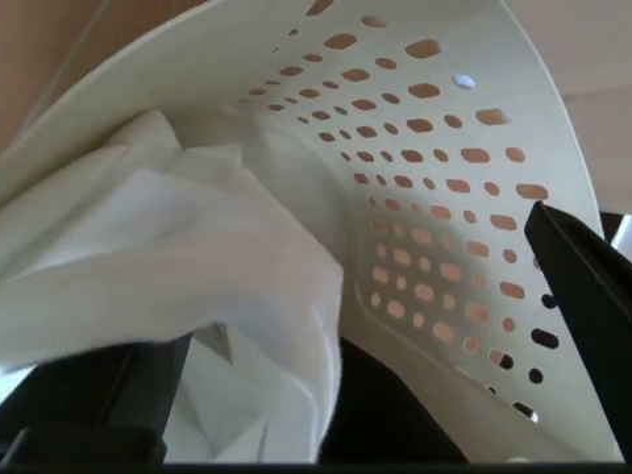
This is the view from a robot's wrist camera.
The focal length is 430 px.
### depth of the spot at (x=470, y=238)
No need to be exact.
40 cm

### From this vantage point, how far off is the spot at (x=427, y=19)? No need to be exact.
25 cm

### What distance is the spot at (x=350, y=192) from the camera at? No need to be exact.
48 cm

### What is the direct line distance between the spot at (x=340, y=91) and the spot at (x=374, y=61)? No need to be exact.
5 cm

